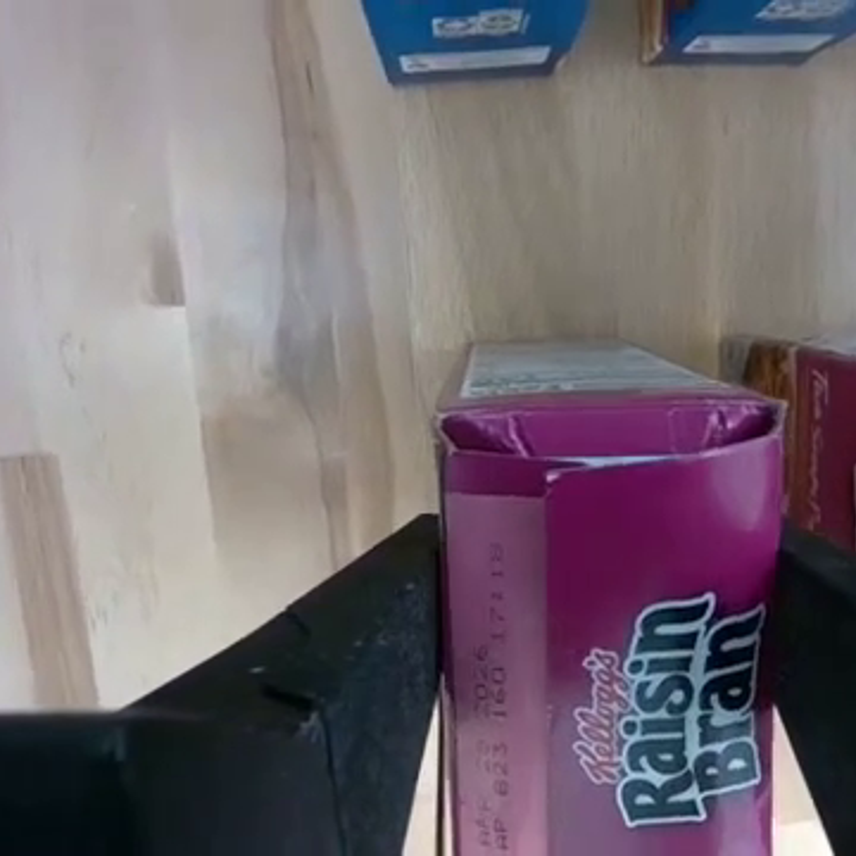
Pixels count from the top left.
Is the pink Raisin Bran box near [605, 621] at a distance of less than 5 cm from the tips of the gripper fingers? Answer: Yes
